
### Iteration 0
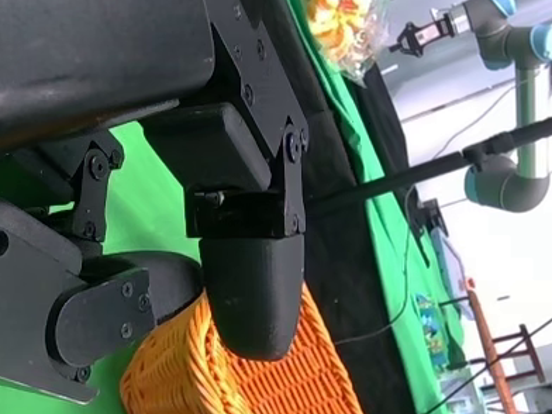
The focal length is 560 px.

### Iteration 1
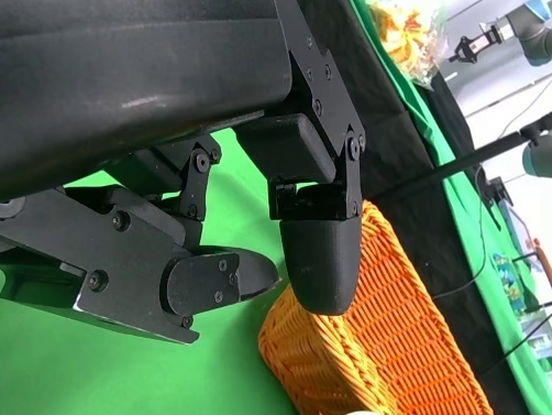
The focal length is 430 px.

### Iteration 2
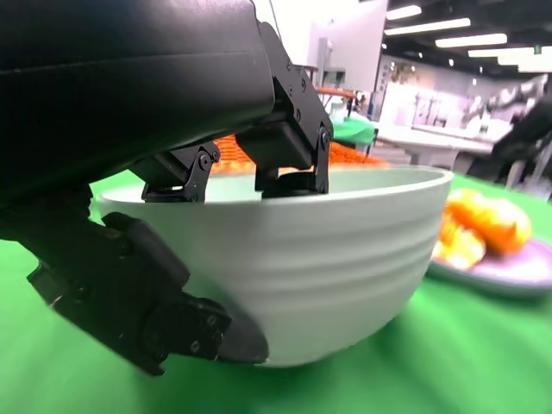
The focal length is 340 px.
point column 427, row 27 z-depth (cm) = 537.3
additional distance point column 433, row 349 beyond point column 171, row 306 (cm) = 16.1
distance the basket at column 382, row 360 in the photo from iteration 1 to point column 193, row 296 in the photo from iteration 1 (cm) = 37.5
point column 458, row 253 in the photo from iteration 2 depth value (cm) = 34.8
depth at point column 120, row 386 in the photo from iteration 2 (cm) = 17.7
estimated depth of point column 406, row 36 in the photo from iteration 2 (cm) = 545.2
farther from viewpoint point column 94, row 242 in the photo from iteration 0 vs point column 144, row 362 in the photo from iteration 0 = point column 144, row 362 in the photo from iteration 0
